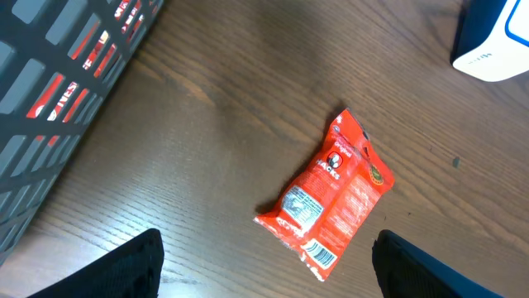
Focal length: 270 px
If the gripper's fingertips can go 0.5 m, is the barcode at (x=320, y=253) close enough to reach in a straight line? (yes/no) Yes
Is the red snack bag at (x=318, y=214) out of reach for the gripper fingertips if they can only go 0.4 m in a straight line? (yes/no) No
